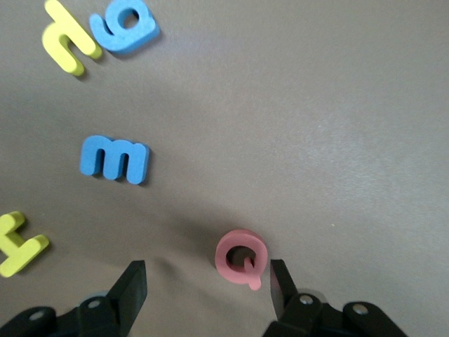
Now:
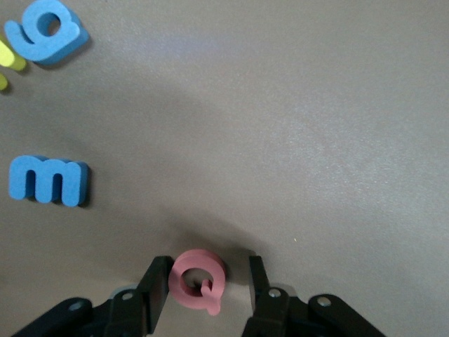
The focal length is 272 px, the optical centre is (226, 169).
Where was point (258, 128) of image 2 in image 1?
[307, 122]
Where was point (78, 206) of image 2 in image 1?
[138, 184]
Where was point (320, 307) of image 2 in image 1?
on the gripper
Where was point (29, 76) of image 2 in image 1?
[103, 64]
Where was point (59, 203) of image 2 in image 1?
[122, 180]
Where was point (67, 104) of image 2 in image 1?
[135, 91]
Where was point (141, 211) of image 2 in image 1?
[194, 192]
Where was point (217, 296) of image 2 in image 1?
[258, 273]
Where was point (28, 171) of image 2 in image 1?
[98, 150]
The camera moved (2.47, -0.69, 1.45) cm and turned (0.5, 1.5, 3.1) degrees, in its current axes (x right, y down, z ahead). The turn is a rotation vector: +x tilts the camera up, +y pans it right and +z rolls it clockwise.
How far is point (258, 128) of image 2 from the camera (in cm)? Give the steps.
In image 1: (307, 122)
Lens distortion: small
Corrected for the turn = (307, 122) rotated by (-0.5, -1.5, -3.1) degrees = (297, 121)
Shift in x = 297 - 258 = 39 px
Pixels from centre = 297 - 226 = 71 px
Depth = (focal length × move right - pixels from centre × move ahead) / shift = (272 × 2.47 - 71 × 1.45) / 39 = (671.84 - 102.95) / 39 = 568.89 / 39 = 14.6 cm
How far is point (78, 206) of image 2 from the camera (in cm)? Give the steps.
In image 1: (138, 184)
Lens distortion: small
Corrected for the turn = (138, 184) rotated by (-0.5, -1.5, -3.1) degrees = (131, 192)
Shift in x = 131 - 78 = 53 px
Pixels from centre = 131 - 226 = -95 px
Depth = (focal length × move right - pixels from centre × move ahead) / shift = (272 × 2.47 - (-95) × 1.45) / 53 = (671.84 - (-137.75)) / 53 = 809.59 / 53 = 15.3 cm
